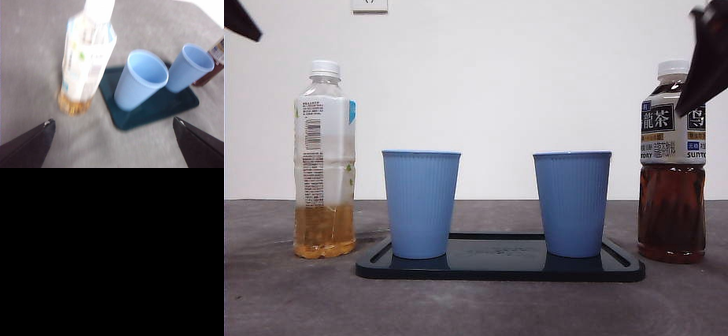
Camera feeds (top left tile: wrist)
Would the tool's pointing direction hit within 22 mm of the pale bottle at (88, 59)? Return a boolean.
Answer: False
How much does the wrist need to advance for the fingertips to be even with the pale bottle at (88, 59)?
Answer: 9 cm.
